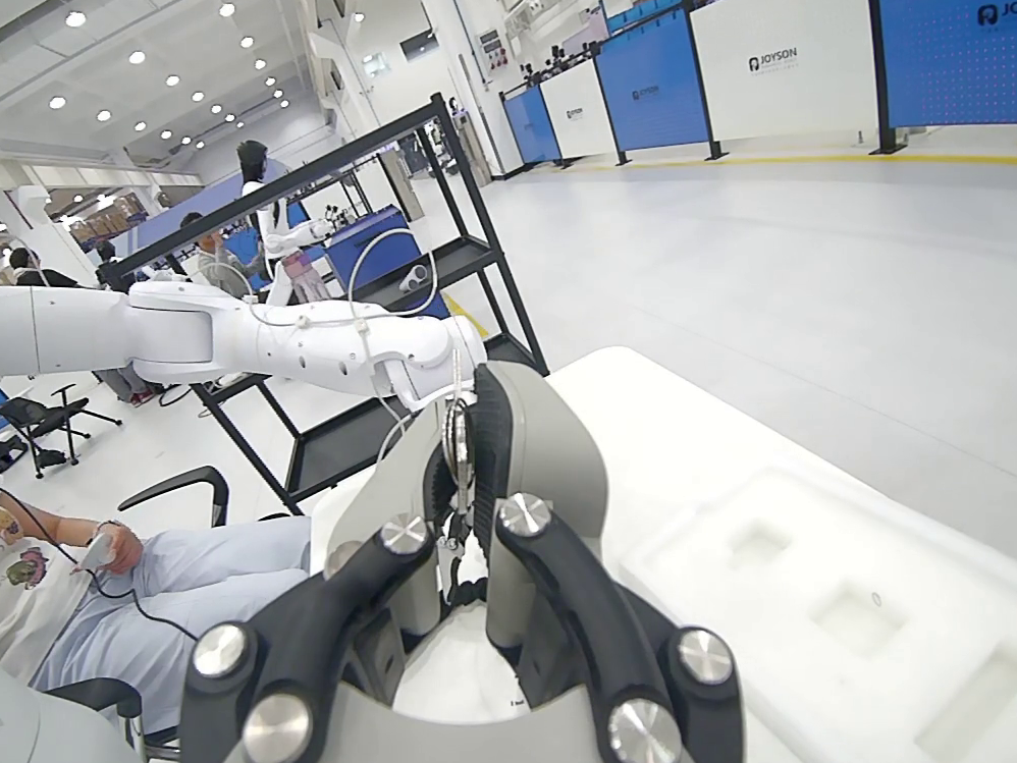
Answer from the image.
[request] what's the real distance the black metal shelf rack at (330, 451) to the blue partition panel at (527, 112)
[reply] Approximately 543.5 centimetres.
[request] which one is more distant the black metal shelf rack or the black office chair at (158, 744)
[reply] Probably the black metal shelf rack.
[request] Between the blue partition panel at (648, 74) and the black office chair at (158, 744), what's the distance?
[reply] Looks like 495.0 centimetres.
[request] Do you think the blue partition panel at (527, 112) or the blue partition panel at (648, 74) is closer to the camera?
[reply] the blue partition panel at (648, 74)
